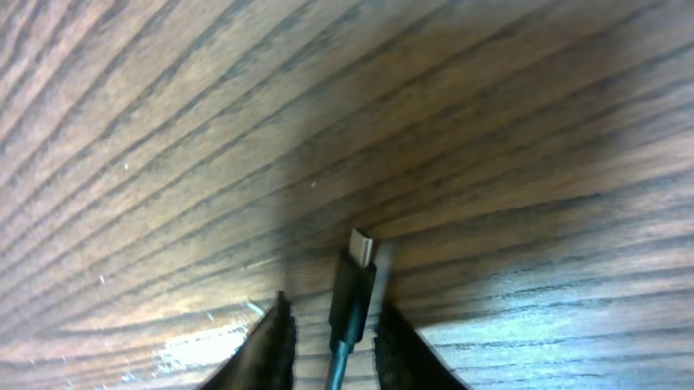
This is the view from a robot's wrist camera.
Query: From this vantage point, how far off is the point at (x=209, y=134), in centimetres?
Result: 9.1 cm.
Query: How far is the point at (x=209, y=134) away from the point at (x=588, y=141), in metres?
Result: 0.086 m.
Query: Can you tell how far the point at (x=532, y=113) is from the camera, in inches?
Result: 2.7 in.
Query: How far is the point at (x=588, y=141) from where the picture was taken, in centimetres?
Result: 6.8 cm.
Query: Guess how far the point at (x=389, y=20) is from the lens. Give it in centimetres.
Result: 7.0 cm.
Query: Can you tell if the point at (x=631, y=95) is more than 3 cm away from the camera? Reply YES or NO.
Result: YES.
